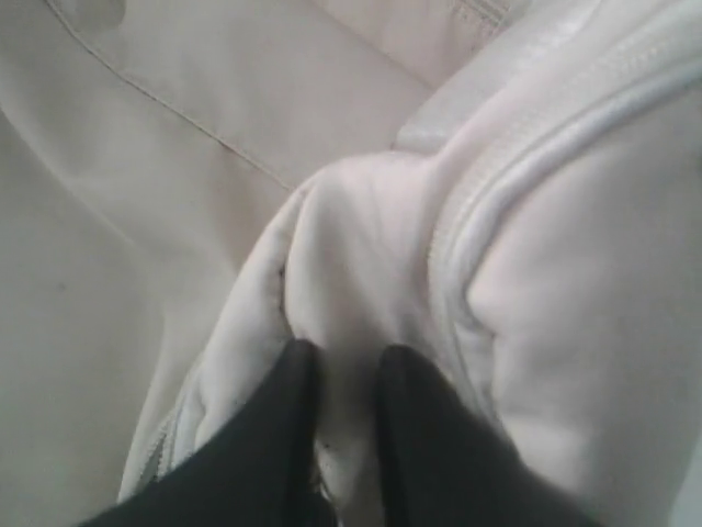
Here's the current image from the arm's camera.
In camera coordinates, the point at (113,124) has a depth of 20.5 centimeters.
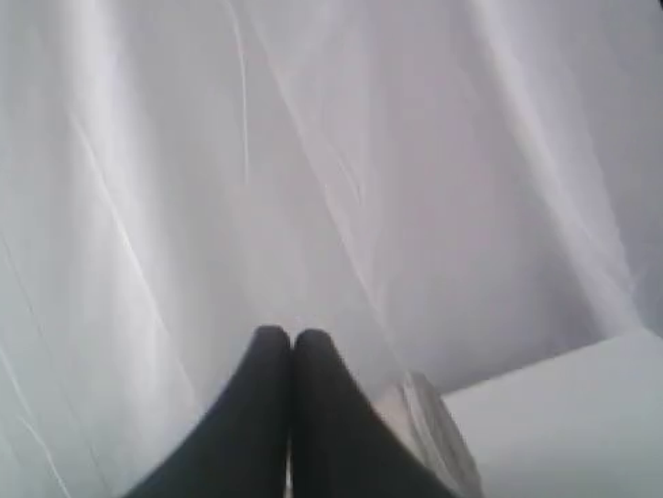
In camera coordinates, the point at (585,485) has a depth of 52.9 centimeters.
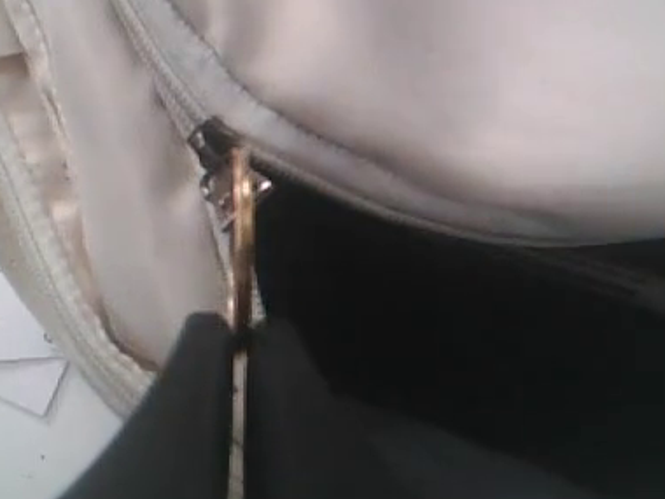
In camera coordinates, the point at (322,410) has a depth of 9.4 centimeters.
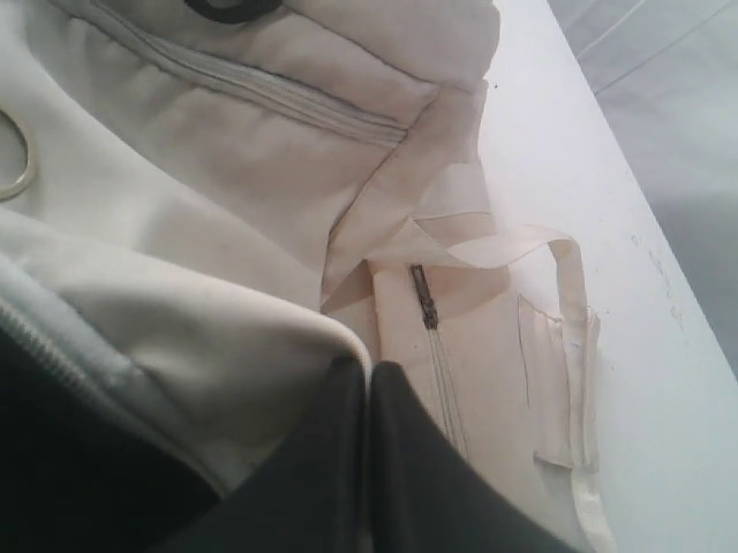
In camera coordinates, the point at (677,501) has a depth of 41.0 centimeters.
